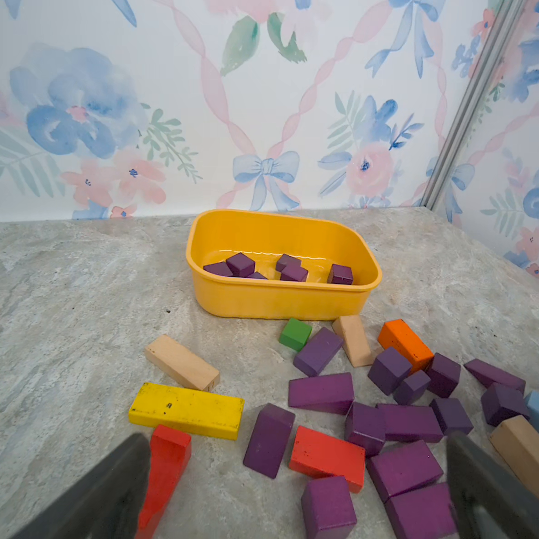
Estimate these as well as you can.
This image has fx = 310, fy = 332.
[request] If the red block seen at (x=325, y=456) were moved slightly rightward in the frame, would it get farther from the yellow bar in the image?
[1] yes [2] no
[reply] 1
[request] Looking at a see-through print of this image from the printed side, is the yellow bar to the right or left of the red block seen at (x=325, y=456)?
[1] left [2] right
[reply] 1
